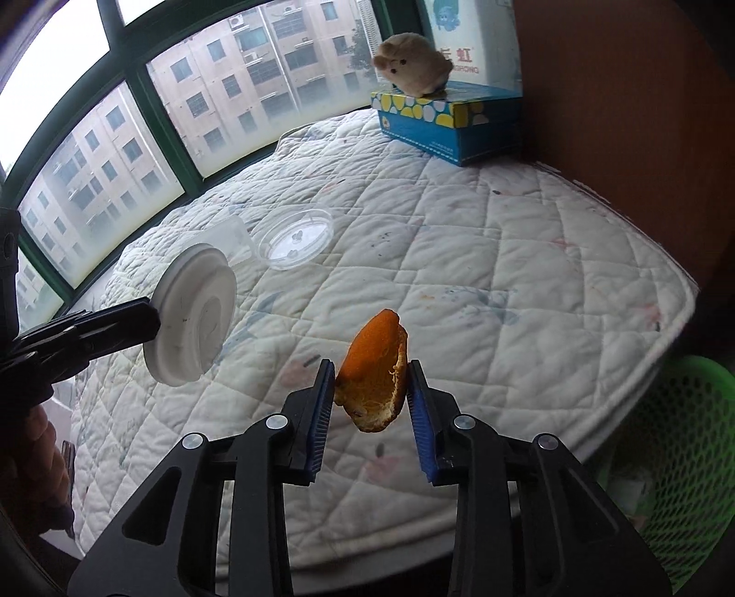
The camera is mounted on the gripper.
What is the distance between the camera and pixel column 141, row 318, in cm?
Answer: 10.1 cm
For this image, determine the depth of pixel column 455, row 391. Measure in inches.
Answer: 6.4 in
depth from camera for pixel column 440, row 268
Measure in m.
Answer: 0.228 m
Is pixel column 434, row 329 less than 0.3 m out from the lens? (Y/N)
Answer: Y
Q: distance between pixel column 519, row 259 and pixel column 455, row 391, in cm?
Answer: 12.5 cm
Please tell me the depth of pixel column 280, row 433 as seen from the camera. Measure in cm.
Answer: 7.1 cm
